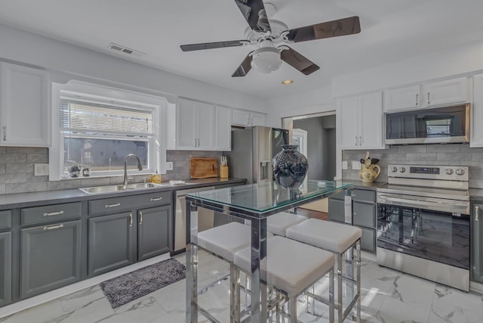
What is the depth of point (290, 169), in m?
1.65
